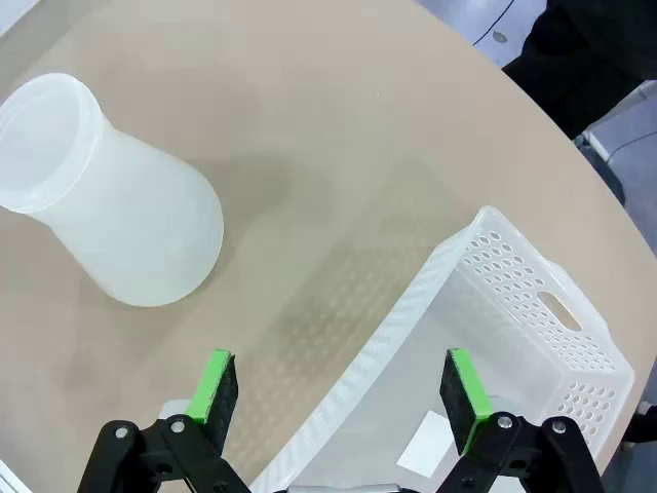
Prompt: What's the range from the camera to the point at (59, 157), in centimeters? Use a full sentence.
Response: The point at (59, 157) lies at roughly 9 centimeters from the camera.

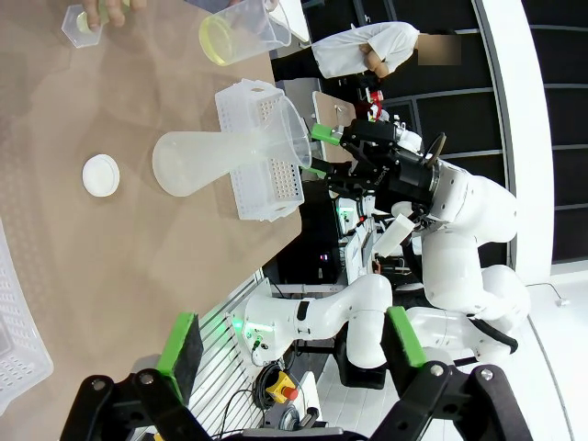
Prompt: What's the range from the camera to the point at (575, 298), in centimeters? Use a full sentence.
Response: The point at (575, 298) lies at roughly 304 centimeters from the camera.

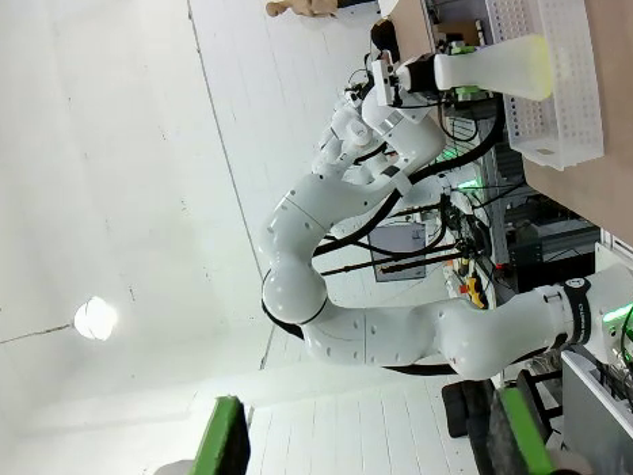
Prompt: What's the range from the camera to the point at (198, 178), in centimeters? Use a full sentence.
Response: The point at (198, 178) lies at roughly 451 centimeters from the camera.

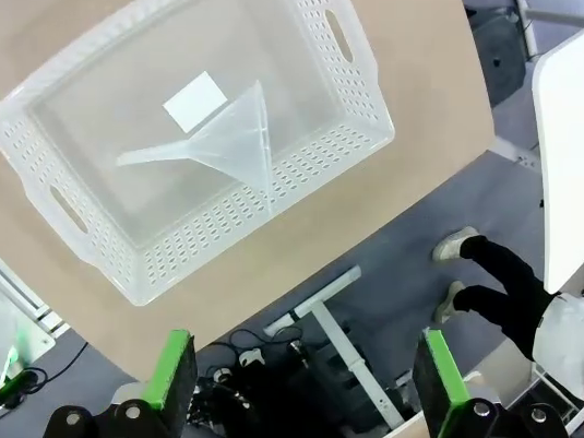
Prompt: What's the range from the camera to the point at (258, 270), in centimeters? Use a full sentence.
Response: The point at (258, 270) lies at roughly 46 centimeters from the camera.

